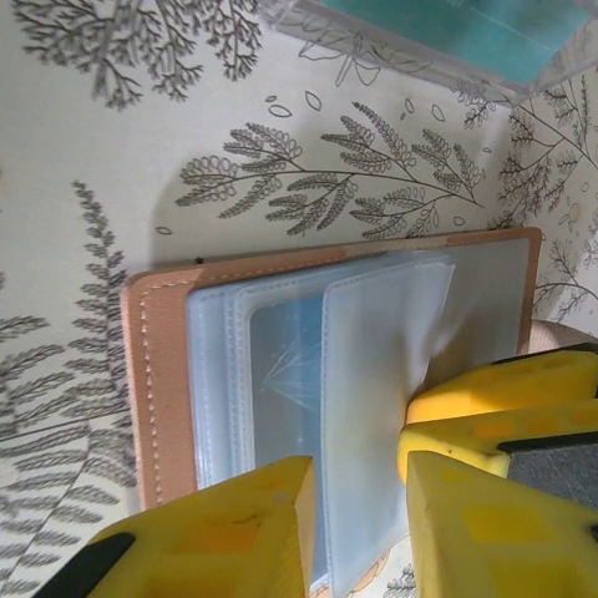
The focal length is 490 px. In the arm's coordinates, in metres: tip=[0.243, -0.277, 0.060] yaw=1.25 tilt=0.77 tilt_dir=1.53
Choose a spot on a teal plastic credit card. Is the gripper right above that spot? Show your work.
Teal plastic credit card: pixel (507, 37)
Spot straight below the gripper: (254, 409)
Offset right in the image ≈ 0.079 m
Offset up in the image ≈ 0.094 m
Image right, in the arm's axes = (cos(yaw), sin(yaw)) = (cos(1.25), sin(1.25)) = (0.315, 0.949)
Image up, in the arm's axes = (-sin(yaw), cos(yaw)) = (-0.949, 0.315)
Move = offset right × image right + offset up × image up = 0.079 × (0.315, 0.949) + 0.094 × (-0.949, 0.315) = (-0.064, 0.105) m
New position = tip + move = (0.243, -0.277) + (-0.064, 0.105) = (0.179, -0.172) m
Distance to move = √((-0.064)² + 0.105²) = 0.123 m
Lined up (within 0.02 m)? 0.123 ≥ 0.02, so no
